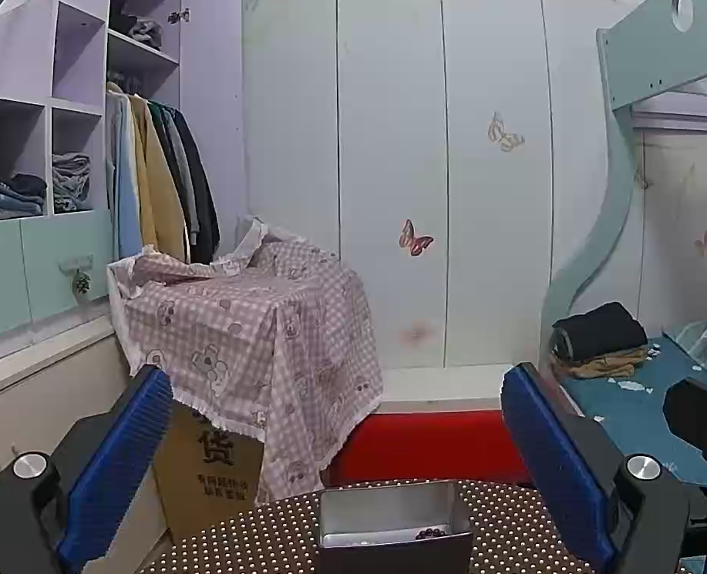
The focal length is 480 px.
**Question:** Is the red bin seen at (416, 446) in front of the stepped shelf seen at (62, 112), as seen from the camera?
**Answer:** no

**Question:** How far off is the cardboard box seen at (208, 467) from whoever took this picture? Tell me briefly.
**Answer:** 1.20m, roughly.

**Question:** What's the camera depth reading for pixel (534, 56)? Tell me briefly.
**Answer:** Close to 1.55m.

